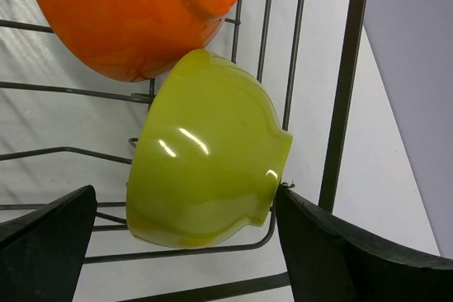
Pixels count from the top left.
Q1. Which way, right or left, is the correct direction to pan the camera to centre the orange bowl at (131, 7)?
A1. Left.

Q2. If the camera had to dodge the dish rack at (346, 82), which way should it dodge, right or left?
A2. Left.

